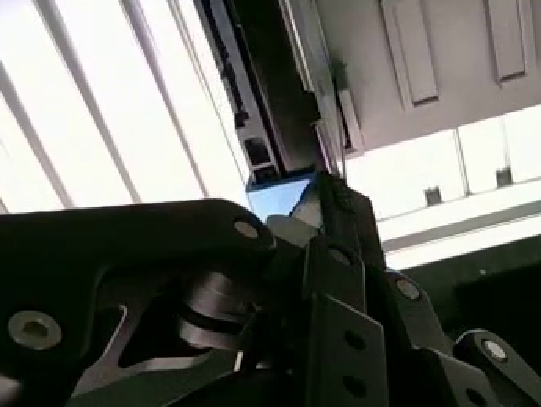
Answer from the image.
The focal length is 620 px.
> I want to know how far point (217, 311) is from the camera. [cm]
Its depth is about 11.3 cm.
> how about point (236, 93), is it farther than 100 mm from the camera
yes
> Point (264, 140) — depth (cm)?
It's 17.5 cm away.
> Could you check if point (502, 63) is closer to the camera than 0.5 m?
yes
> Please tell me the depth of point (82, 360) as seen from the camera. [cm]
Depth: 7.7 cm.
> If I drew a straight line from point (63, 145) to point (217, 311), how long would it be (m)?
Close to 0.256 m.
